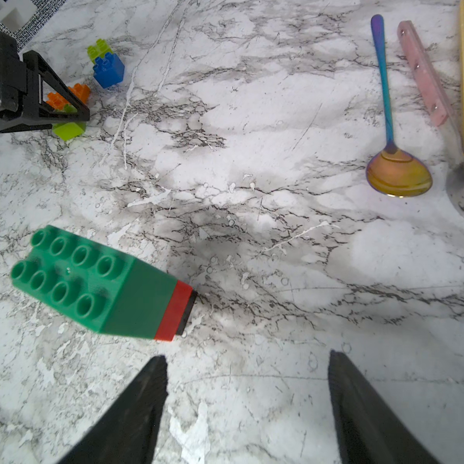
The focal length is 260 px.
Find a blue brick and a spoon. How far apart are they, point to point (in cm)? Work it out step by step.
Blue brick: at (108, 66), depth ≈ 35.4 cm
Spoon: at (397, 174), depth ≈ 18.0 cm
Difference in the image plane ≈ 33.7 cm
Depth difference = 35.4 - 18.0 = 17.4 cm
Total distance = sqrt(difference in the image plane^2 + depth difference^2) = sqrt(33.7^2 + 17.4^2) = 37.9 cm
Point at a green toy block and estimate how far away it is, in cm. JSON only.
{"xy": [124, 298], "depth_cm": 11.3}
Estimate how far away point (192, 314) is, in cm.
19.8
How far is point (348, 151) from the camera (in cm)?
21.7
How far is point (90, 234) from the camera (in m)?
0.263
